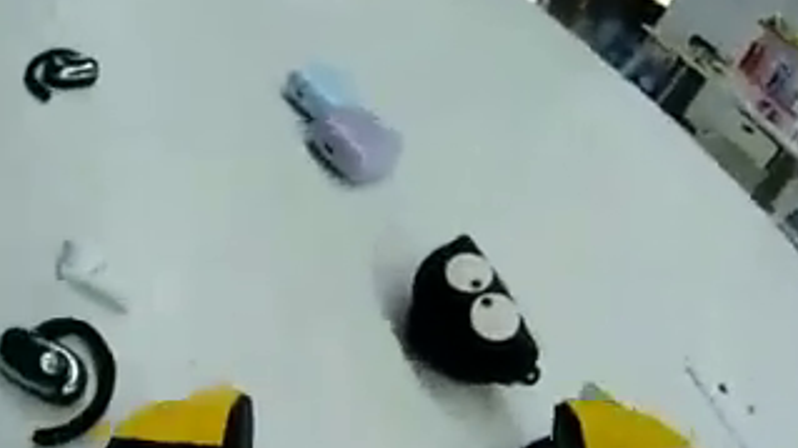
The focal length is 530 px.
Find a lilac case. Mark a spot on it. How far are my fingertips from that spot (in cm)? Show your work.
Where the fingertips would meet: at (454, 369), depth: about 12.8 cm
Lilac case: at (348, 138), depth: about 29.8 cm
Ahead = object depth - fingertip depth = 29.8 - 12.8 = 17.0 cm
Right of the fingertips: about -4.6 cm
Down from the fingertips: about -6.4 cm
Straight-line distance = sqrt(ahead^2 + right^2 + down^2) = sqrt(17.0^2 + (-4.6)^2 + (-6.4)^2) = 18.7 cm
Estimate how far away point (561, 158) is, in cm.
47.5
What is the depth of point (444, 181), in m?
0.348
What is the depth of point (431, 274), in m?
0.228
